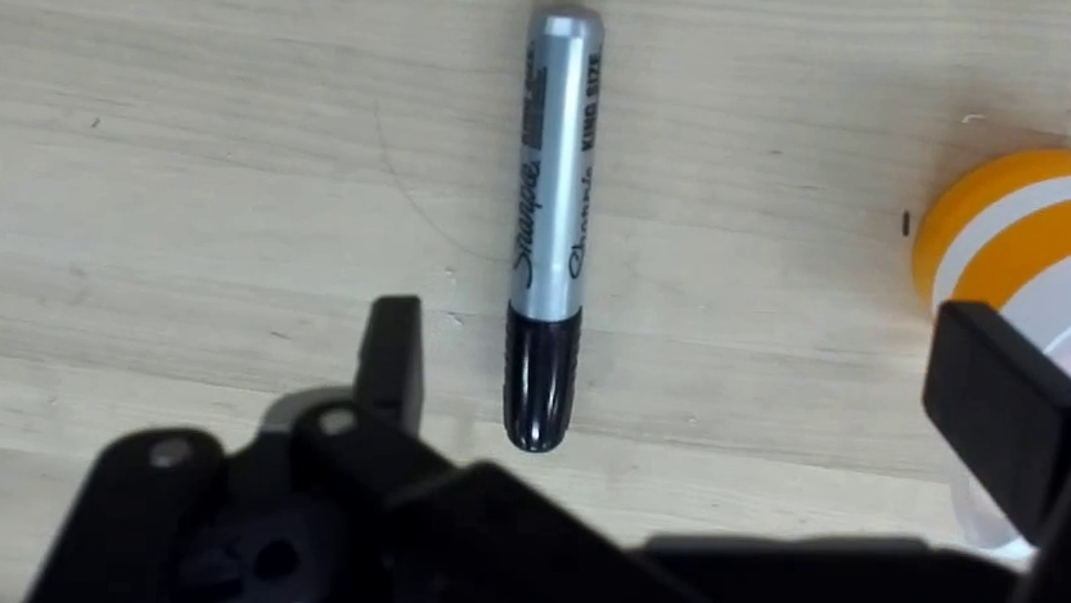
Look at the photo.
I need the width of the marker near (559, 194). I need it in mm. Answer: 20 millimetres
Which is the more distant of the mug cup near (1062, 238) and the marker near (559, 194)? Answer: the marker
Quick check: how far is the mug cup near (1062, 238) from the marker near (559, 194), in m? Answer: 0.125 metres
